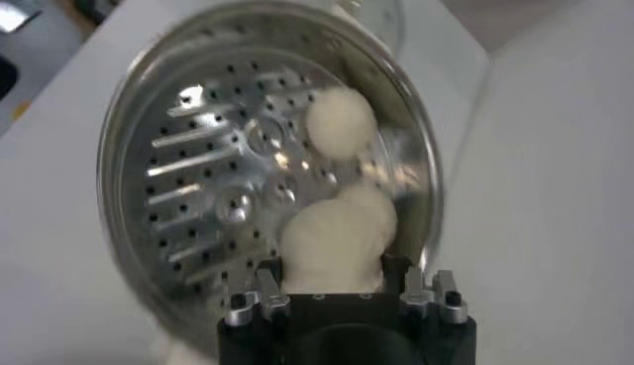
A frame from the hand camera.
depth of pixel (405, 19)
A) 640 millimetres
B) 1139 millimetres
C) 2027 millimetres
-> A)
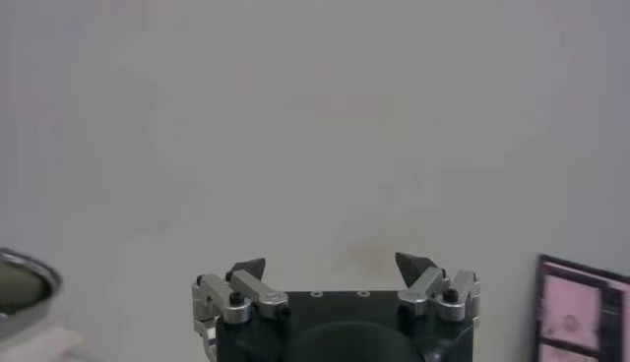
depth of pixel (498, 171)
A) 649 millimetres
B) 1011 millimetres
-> A)
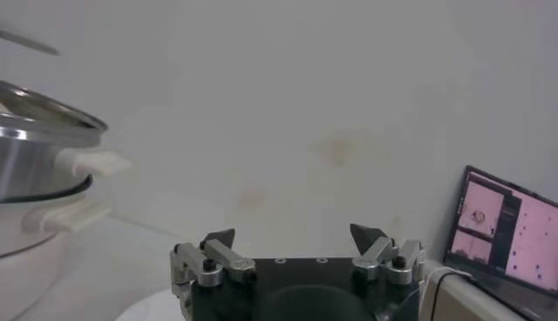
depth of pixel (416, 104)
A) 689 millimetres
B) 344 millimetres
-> A)
